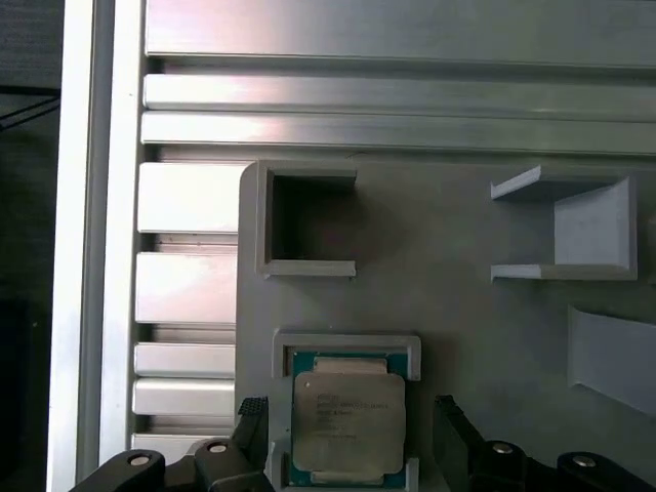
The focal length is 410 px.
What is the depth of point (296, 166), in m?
0.14
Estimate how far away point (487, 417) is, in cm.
17.0
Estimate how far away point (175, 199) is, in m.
0.18
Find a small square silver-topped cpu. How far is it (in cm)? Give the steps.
Pixel: (350, 414)
Endpoints: (293, 420), (405, 423)
Span in the image = sqrt((405 - 293)^2 + (423 - 420)^2) = 112 px
Actual span ≈ 4.3 cm
Depth = focal length * actual span / span in the image = 410 * 4.3 / 112 = 15.7 cm
